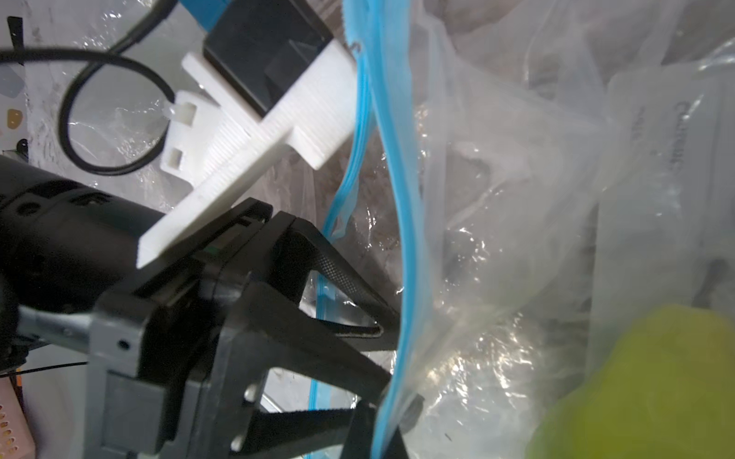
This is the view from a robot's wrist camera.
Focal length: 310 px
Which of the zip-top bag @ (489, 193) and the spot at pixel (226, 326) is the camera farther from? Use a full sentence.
Of the zip-top bag @ (489, 193) and the spot at pixel (226, 326), the one sitting further away is the zip-top bag @ (489, 193).
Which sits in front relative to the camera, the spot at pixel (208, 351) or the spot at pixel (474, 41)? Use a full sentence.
Checking the spot at pixel (208, 351) against the spot at pixel (474, 41), the one with less depth is the spot at pixel (208, 351).
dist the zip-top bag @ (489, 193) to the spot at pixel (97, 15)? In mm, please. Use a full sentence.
The distance separating the zip-top bag @ (489, 193) and the spot at pixel (97, 15) is roughly 366 mm.
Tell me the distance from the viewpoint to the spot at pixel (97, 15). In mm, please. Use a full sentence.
The spot at pixel (97, 15) lies at roughly 284 mm from the camera.
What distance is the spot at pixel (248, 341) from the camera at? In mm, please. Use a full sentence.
The depth of the spot at pixel (248, 341) is 85 mm.
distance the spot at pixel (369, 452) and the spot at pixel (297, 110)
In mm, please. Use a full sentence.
The actual distance between the spot at pixel (369, 452) and the spot at pixel (297, 110) is close to 85 mm.
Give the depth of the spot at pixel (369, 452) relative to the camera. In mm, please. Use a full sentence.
Judging by eye, the spot at pixel (369, 452) is 71 mm from the camera.
